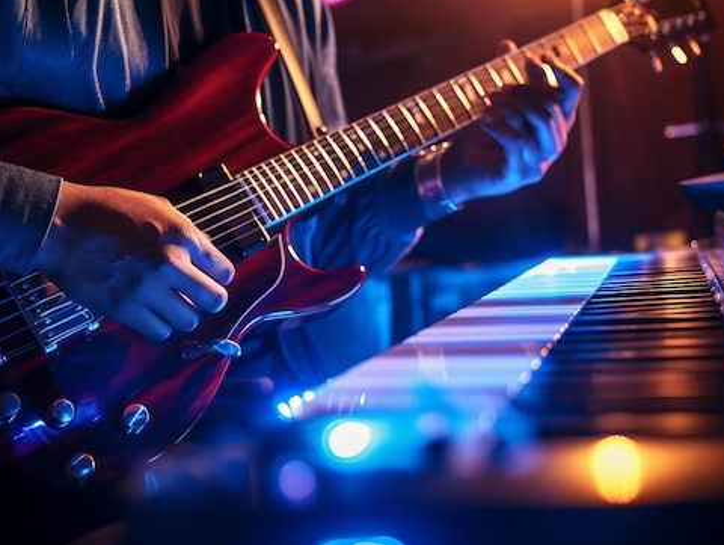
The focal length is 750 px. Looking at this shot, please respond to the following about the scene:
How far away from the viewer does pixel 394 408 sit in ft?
1.10

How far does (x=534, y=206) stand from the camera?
4.53 meters

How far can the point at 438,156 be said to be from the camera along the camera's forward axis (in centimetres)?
157

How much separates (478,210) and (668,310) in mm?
4072

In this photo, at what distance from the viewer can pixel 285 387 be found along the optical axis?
1.40 m

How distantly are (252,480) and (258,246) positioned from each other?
890 mm

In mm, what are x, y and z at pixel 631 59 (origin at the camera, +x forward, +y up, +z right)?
(4679, 1339, 1693)

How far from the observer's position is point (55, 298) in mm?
910

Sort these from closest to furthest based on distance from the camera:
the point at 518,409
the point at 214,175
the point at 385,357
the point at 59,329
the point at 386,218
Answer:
1. the point at 518,409
2. the point at 385,357
3. the point at 59,329
4. the point at 214,175
5. the point at 386,218

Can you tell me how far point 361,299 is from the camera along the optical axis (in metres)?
2.66

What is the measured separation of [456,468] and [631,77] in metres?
4.97

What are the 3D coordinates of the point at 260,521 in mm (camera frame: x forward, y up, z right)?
(223, -73, -30)

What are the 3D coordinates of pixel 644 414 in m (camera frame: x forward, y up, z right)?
(0.35, -0.07, 0.13)

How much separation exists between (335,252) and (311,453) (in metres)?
1.41

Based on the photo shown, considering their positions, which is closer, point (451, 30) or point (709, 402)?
point (709, 402)

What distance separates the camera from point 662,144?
4.81 m

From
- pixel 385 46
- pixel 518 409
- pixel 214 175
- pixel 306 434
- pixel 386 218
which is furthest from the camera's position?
pixel 385 46

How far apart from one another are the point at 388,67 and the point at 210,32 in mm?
3263

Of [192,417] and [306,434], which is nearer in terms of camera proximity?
[306,434]

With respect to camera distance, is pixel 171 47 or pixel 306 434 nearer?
pixel 306 434

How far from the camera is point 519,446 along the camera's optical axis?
0.88ft

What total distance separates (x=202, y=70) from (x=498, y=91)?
0.63 metres

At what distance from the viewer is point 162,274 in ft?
2.90
